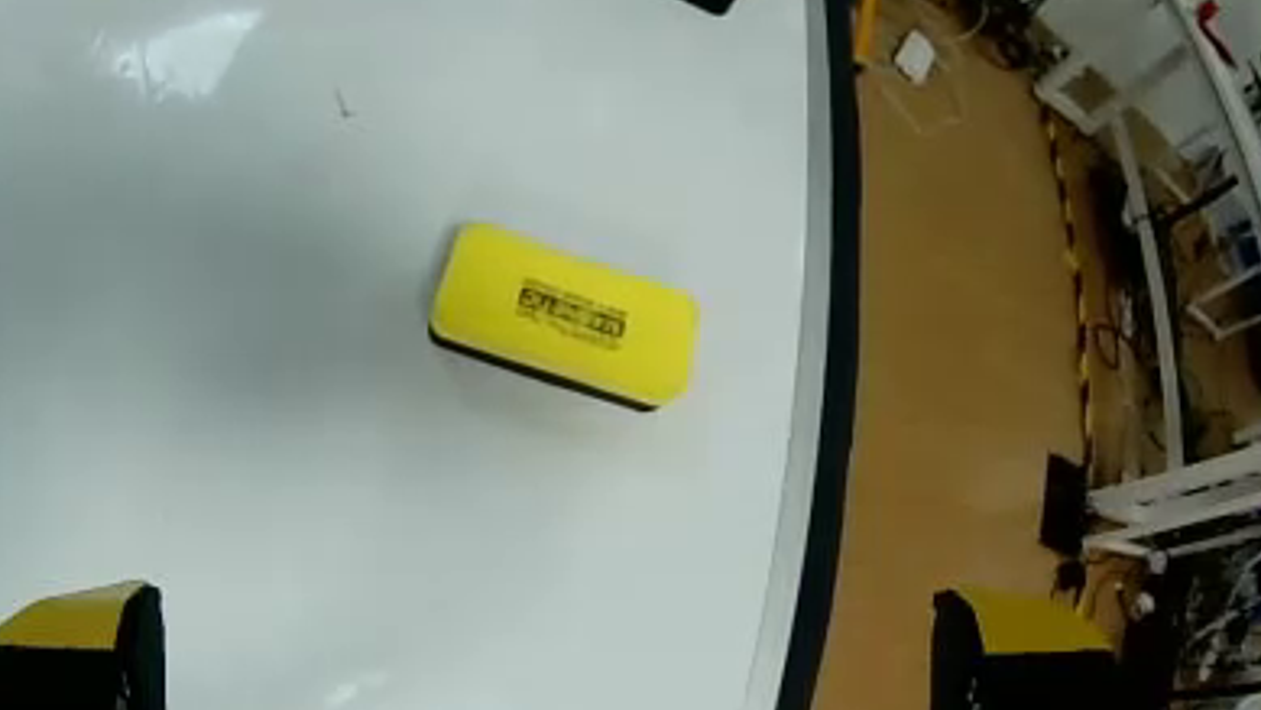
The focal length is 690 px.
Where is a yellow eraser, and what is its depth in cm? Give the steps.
Position in the image: (526, 306)
Edges: (442, 276), (690, 362)
Span in pixels = √((690 - 442)² + (362 - 276)²) = 262 px
Real span ≈ 10.9 cm
Depth = focal length × real span / span in pixels = 690 × 10.9 / 262 = 28.7 cm
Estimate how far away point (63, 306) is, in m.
0.249
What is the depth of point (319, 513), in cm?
25.0
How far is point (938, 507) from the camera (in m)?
1.224
